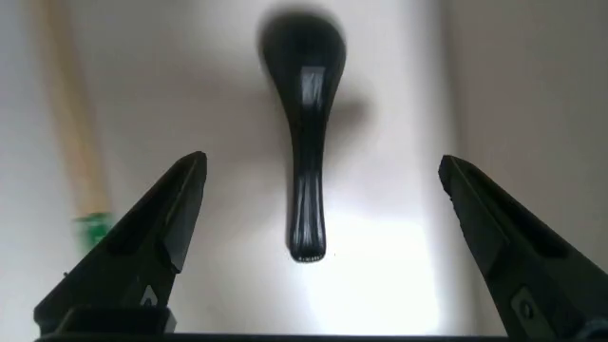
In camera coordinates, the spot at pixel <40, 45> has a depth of 6.6 inches.
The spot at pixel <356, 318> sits 8.3 inches from the camera.
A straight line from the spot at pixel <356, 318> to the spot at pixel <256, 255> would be 3.3 inches long.
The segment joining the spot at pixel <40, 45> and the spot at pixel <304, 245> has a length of 7.3 inches.
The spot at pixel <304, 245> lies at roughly 7.5 inches from the camera.
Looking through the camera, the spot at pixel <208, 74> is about 7.2 inches away.
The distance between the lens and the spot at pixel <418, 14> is 7.6 inches.
